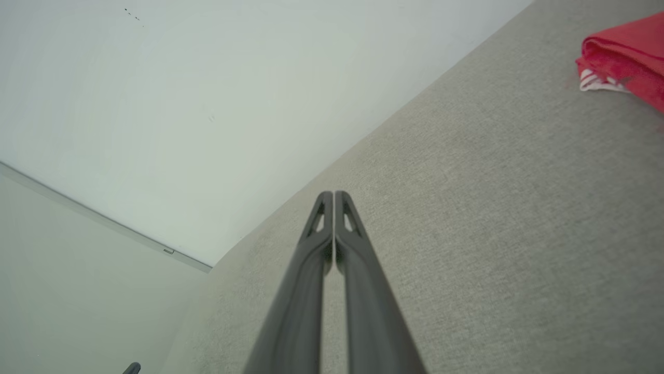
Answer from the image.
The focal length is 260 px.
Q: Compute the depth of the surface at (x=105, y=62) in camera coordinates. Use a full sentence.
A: The range from the camera to the surface at (x=105, y=62) is 24.5 inches.
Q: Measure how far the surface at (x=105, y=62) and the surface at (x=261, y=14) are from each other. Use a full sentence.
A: As the crow flies, the surface at (x=105, y=62) to the surface at (x=261, y=14) is 17.3 inches.
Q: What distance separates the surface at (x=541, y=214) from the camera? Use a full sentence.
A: Seen from the camera, the surface at (x=541, y=214) lies at a depth of 6.8 inches.
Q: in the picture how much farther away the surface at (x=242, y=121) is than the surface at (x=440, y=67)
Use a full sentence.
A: The extra depth of the surface at (x=242, y=121) over the surface at (x=440, y=67) is 4.6 inches.
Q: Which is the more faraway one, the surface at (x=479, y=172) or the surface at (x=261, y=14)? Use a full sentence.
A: Between the surface at (x=261, y=14) and the surface at (x=479, y=172), the one that lies farther from the camera is the surface at (x=261, y=14).
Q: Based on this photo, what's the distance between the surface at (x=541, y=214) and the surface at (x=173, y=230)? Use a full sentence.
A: The actual distance between the surface at (x=541, y=214) and the surface at (x=173, y=230) is close to 44.7 inches.
